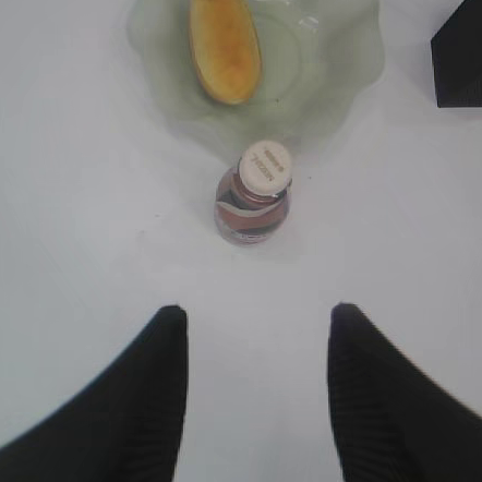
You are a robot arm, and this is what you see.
up or down, tool frame, gripper line to the pen holder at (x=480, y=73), how far
Answer in a sentence.
In the gripper frame, the vertical correction needed to align with the pen holder is 12 millimeters up.
What is the projected distance from the fingertips to the bread along the approach direction? Answer in a sentence.
Measured along the approach axis, the fingertips are short of the bread by 353 millimeters.
fingertips to the pen holder, forward component along the gripper's axis only? Answer in a sentence.
Along where the gripper points, the separation between its tips and the pen holder is 354 millimeters.
quick one: wrist camera frame, up or down for the fingers to point at the bread
Answer in a sentence.
To point straight at the bread, the robot's hand shifts in its camera picture up.
